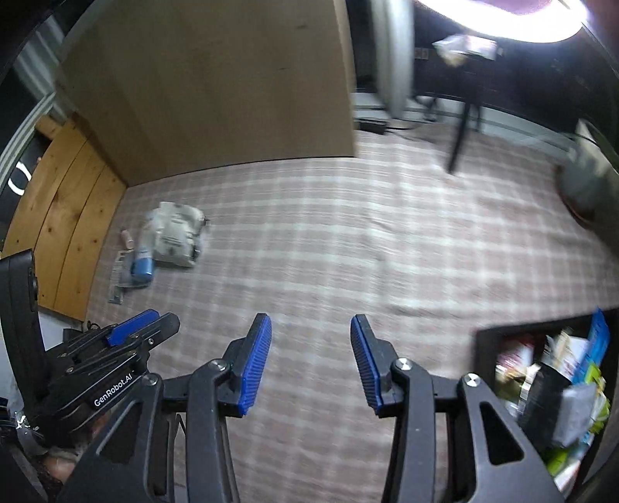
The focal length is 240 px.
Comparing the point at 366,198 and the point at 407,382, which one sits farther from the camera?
the point at 366,198

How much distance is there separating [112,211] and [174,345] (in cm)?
38.3

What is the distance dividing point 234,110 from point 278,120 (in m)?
0.065

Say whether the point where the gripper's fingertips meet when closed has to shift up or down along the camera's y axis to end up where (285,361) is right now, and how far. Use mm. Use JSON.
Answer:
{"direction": "down", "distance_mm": 78}

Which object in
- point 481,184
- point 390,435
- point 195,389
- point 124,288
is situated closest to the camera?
point 195,389

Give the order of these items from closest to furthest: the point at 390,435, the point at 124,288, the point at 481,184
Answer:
the point at 390,435, the point at 481,184, the point at 124,288

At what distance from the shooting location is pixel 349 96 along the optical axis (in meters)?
0.237

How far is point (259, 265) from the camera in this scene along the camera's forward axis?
30.0cm

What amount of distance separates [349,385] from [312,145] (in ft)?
1.026

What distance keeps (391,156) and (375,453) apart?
1.261ft

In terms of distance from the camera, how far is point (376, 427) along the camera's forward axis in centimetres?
19.9

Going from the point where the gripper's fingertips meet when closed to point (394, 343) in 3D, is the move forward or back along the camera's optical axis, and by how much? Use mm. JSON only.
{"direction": "forward", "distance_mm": 99}

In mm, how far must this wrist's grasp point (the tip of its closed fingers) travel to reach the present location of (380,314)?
138

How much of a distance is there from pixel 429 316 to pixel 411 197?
151 mm

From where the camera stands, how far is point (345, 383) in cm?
22.5

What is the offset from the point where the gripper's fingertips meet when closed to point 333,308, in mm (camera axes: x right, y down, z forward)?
(24, 19, 129)

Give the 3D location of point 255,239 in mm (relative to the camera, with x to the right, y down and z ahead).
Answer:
(-73, -25, 316)

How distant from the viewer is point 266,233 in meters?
0.315

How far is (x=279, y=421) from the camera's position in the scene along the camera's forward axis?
8.73 inches

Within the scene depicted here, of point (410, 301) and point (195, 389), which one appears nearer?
point (195, 389)

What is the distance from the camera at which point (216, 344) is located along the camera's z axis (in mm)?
270

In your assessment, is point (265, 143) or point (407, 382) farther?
point (265, 143)

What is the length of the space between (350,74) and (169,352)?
1.419ft

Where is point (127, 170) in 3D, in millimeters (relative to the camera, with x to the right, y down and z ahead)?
(-403, -194, 387)

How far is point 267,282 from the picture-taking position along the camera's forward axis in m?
0.288

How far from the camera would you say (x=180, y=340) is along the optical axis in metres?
0.285

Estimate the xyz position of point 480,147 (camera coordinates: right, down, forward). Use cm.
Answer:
(28.0, -18.2, 28.8)
